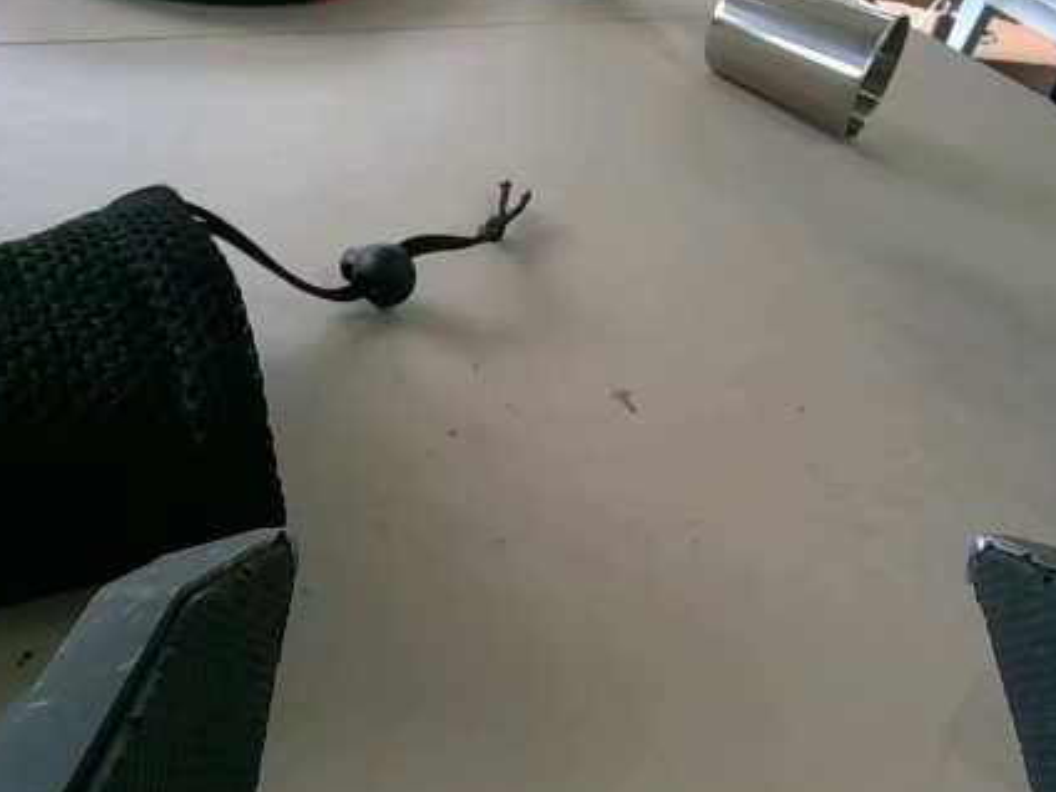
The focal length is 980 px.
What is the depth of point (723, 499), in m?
0.219
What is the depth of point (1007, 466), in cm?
26.7
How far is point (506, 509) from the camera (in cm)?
19.6
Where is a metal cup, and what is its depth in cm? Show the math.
Pixel: (815, 53)
Edge pixels: (712, 18), (887, 84)
Span in the image = sqrt((887 - 712)^2 + (84 - 18)^2) = 187 px
True span ≈ 8.4 cm
Depth = focal length * true span / span in the image = 980 * 8.4 / 187 = 44.0 cm
